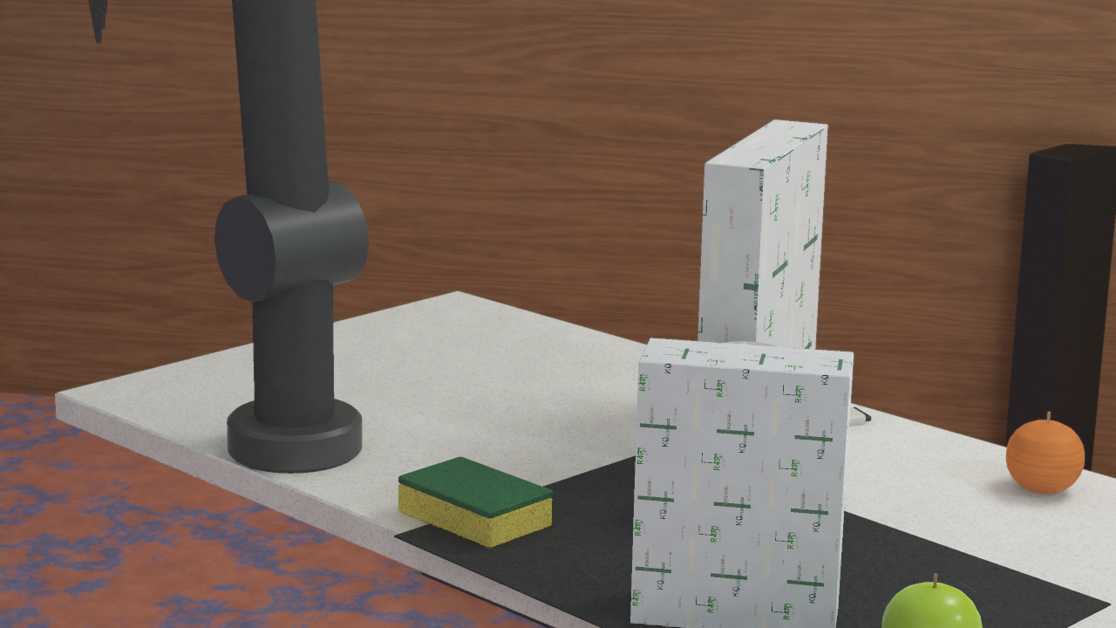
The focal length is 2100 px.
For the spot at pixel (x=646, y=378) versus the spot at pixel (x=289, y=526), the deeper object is the spot at pixel (x=289, y=526).
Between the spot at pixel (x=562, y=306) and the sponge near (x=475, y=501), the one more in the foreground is the sponge near (x=475, y=501).
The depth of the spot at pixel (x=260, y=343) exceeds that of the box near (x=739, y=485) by 34 centimetres.
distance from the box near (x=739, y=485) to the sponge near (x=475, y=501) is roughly 27 centimetres
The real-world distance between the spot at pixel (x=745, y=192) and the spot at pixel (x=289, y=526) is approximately 240 centimetres.
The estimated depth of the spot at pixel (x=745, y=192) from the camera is 177 centimetres.
